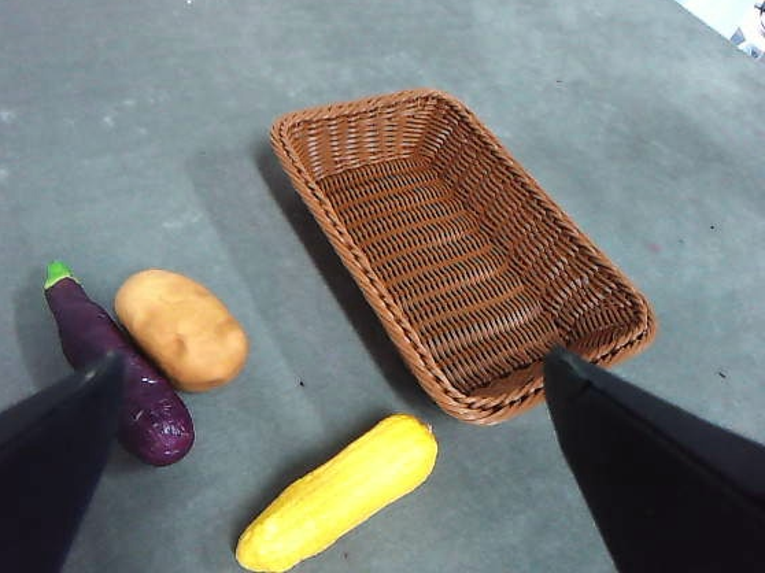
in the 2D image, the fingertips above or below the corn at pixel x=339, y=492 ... Above
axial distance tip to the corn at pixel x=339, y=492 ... 164mm
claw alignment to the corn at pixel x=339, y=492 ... Right: 1mm, down: 180mm
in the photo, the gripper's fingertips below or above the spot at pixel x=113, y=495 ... Above
